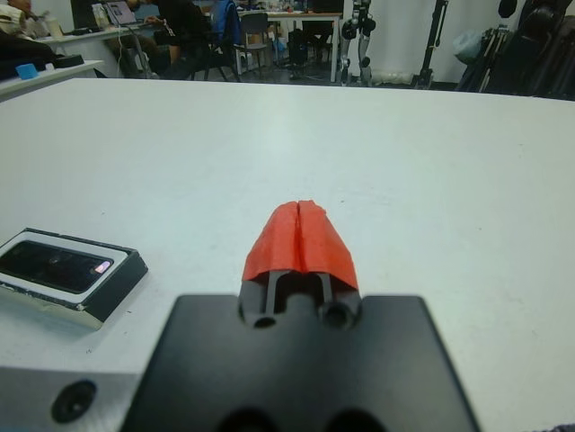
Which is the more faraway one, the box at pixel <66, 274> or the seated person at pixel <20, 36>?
seated person
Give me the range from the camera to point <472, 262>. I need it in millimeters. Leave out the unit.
189
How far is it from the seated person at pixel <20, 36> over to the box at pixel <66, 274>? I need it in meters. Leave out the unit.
1.373
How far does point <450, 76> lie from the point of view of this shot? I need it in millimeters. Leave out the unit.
2839
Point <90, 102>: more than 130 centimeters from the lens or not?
no
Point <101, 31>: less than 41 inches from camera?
no
